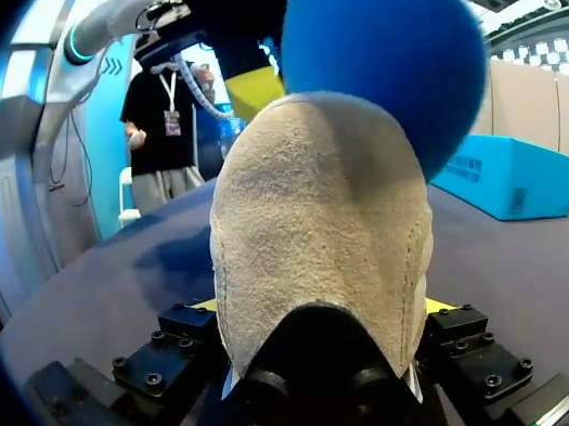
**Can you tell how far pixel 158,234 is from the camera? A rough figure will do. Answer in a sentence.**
I'd say 299 millimetres.

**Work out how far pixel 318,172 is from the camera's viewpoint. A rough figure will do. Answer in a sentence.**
Its depth is about 51 millimetres.

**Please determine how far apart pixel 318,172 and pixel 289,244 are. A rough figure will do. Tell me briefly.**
Looks like 18 millimetres.

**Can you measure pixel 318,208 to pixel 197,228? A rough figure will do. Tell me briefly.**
Roughly 296 millimetres in a straight line.

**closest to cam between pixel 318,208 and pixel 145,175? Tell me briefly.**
Pixel 318,208.

